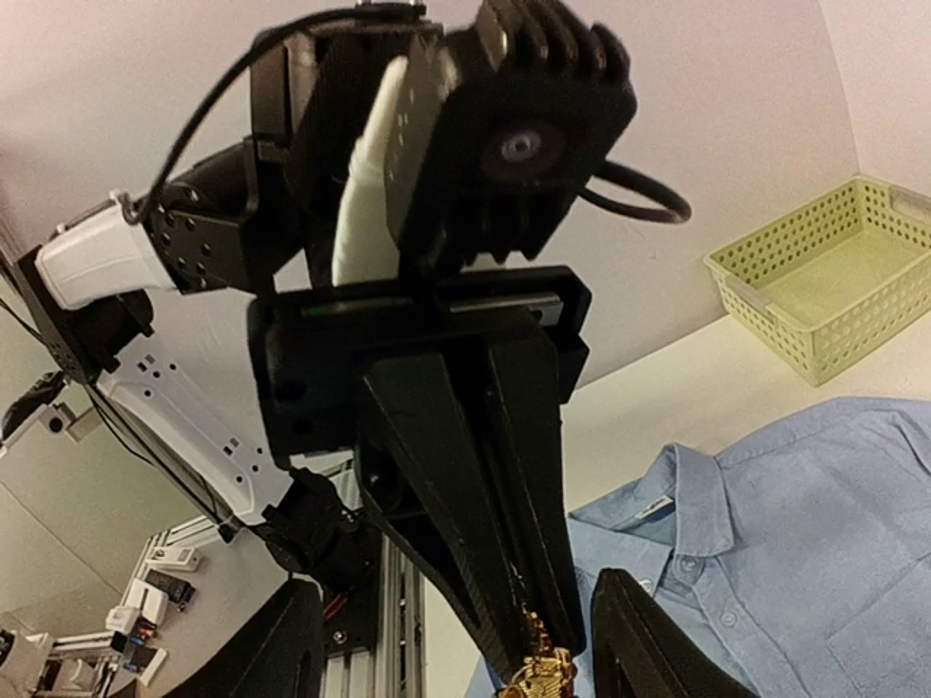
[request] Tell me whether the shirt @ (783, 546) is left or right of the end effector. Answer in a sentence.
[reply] With respect to the fingers, the shirt @ (783, 546) is located on the right.
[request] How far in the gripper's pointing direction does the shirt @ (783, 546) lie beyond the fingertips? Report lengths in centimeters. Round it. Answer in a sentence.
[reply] The shirt @ (783, 546) lies ahead of the gripper tips, along the gripper axis, by 15 cm.
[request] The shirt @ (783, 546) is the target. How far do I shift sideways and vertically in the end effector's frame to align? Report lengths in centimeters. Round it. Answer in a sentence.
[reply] To line the gripper up with the shirt @ (783, 546) in its own frame, it should move 26 cm right and 19 cm down.
